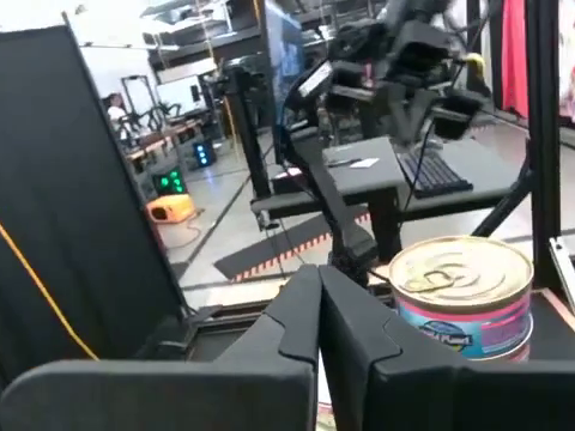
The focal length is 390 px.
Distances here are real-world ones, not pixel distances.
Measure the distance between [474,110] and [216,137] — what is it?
18.957ft

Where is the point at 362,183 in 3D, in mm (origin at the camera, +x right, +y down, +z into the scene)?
(216, -91, 1128)

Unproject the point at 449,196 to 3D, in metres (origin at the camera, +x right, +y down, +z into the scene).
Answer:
(0.472, -0.054, 1.132)

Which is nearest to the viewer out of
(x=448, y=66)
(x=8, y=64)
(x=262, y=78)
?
(x=448, y=66)

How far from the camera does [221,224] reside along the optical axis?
173.53 inches

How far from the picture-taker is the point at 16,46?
5.303ft

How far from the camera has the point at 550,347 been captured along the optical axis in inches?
24.18

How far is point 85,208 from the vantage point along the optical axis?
1.805m

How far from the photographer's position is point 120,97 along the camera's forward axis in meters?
5.133

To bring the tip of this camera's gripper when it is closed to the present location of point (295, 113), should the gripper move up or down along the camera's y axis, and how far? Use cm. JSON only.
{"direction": "up", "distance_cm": 21.7}

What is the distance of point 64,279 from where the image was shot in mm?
1730

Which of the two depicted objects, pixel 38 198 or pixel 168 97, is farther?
pixel 168 97

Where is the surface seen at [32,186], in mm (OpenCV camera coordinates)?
(-1093, -126, 1643)

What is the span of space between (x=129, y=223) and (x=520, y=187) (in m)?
1.767

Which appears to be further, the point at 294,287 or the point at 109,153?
the point at 109,153

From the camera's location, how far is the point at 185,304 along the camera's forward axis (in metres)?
2.222

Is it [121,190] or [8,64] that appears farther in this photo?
[121,190]

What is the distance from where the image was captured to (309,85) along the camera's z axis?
667 millimetres

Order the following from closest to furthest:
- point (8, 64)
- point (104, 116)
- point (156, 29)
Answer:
point (8, 64) < point (104, 116) < point (156, 29)

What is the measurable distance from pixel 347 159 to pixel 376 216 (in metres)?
0.345

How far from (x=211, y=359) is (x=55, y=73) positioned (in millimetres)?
1585

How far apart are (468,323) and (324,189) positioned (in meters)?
0.571

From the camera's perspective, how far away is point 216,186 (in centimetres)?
597.5

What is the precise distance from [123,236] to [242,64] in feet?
3.824

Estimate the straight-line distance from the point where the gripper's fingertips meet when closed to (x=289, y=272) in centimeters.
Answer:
292.1

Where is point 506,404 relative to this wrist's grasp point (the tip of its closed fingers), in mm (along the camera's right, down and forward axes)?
(11, -3, -74)

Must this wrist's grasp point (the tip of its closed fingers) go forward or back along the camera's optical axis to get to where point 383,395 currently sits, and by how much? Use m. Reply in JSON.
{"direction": "back", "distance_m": 0.052}
